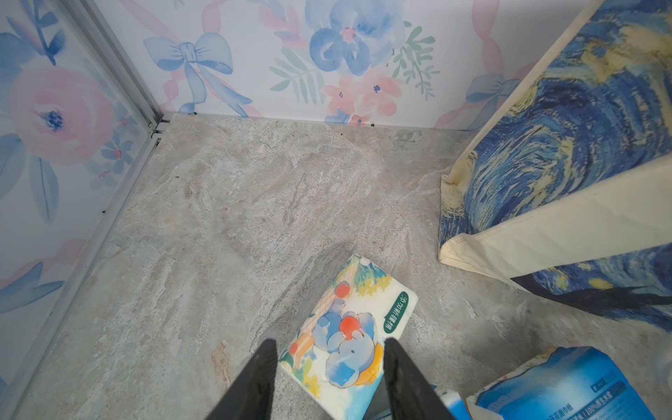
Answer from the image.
* **the elephant-print pack at pixel [349, 327] lateral side relative to the gripper:** Right
* **fingers to the elephant-print pack at pixel [349, 327] forward along the gripper's axis:** 4 inches
